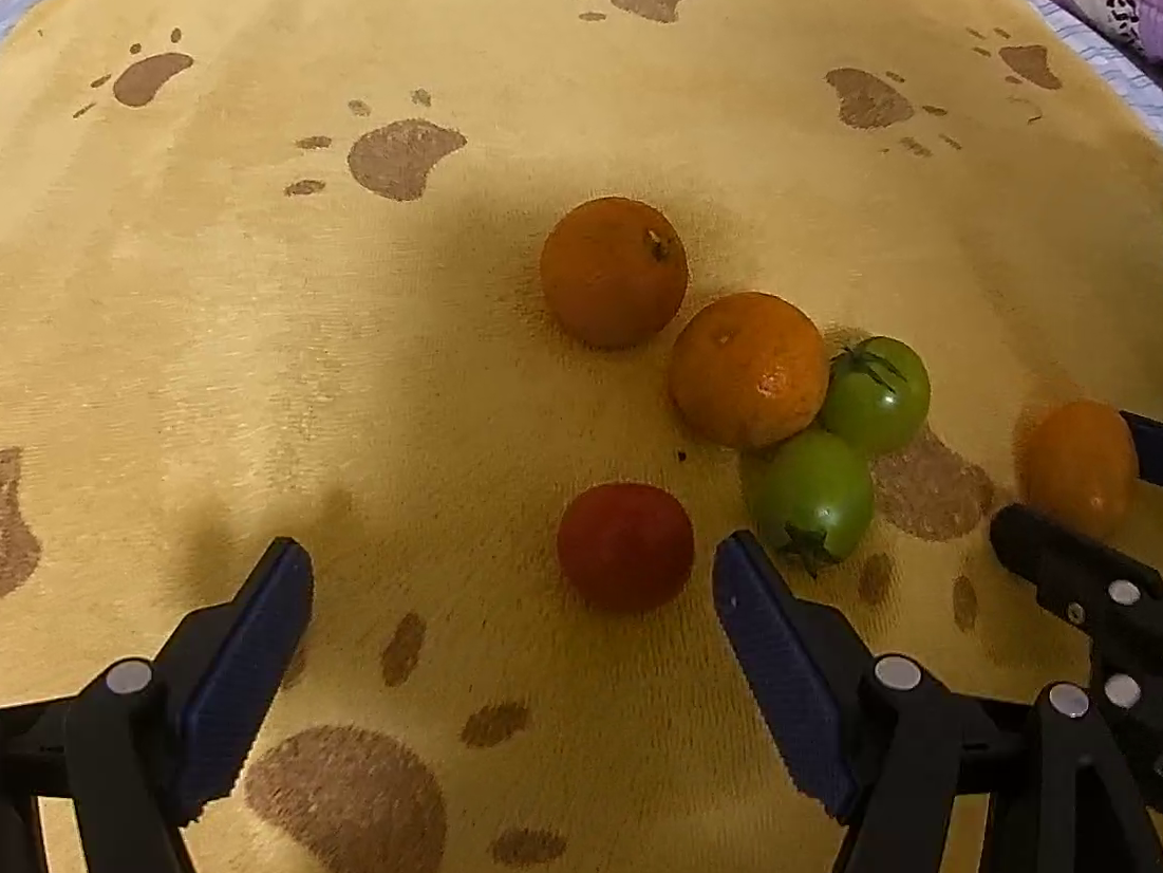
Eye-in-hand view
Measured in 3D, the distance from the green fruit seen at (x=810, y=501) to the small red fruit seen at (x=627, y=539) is 4 cm.
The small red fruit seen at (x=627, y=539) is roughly 3 cm across.
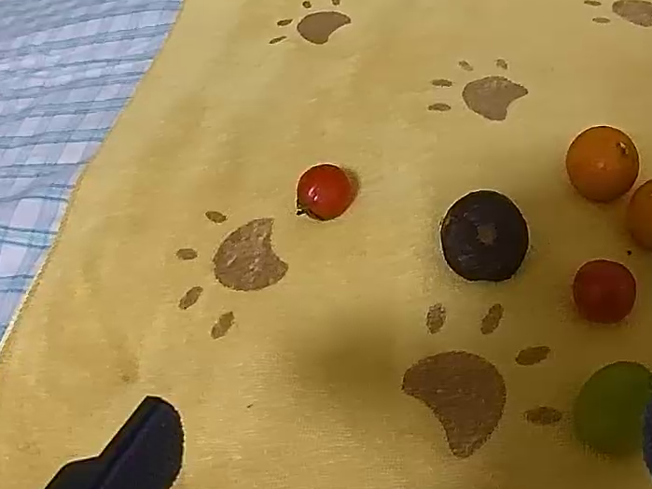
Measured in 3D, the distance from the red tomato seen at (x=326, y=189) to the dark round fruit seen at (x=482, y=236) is 8 cm.
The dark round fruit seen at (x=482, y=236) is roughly 4 cm across.
